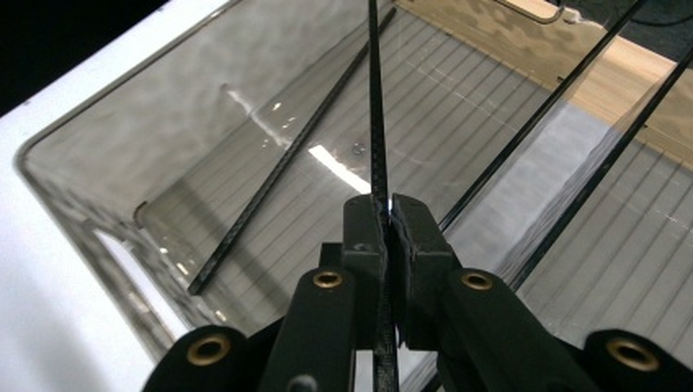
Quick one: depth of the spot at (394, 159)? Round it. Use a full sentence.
The spot at (394, 159) sits 9 in from the camera.
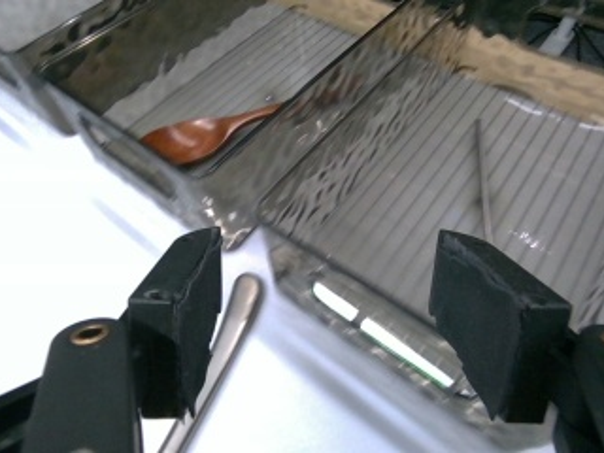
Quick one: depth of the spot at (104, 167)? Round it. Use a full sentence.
The spot at (104, 167) sits 12 in from the camera.
